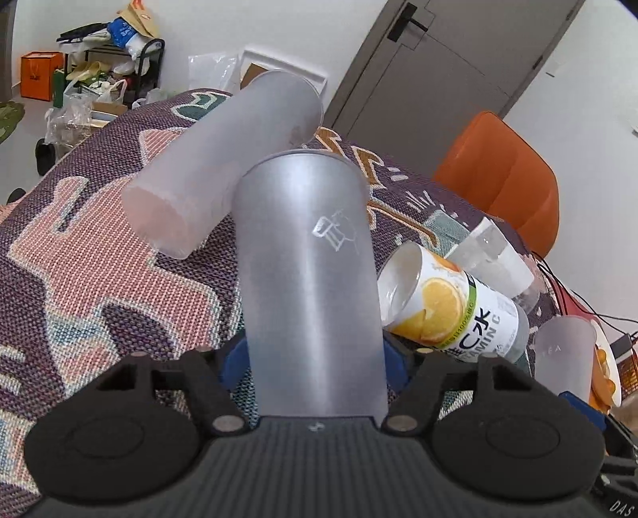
What distance separates the surface at (276, 148) from the camera?
Roughly 21.0 centimeters from the viewpoint.
Can you tell if the table @ (80, 255) is more than 10 centimeters away from the camera? Write 1 for yes and 0 for no.
1
what depth is the grey frosted cup @ (307, 255) at
Around 11.7 centimeters.
Depth to the surface at (215, 26), please.
Around 106.9 centimeters.
For the surface at (215, 97) and the surface at (378, 246), which is farther from the camera?
Farther: the surface at (215, 97)
Estimate depth: the surface at (312, 177).
It's 12.9 centimeters away.
What is the distance between the camera and the surface at (463, 341)?
Looks like 17.5 centimeters.
quick q: the surface at (109, 381) under 2.8 centimeters from the cam? Write 1 for yes and 0 for no.
0
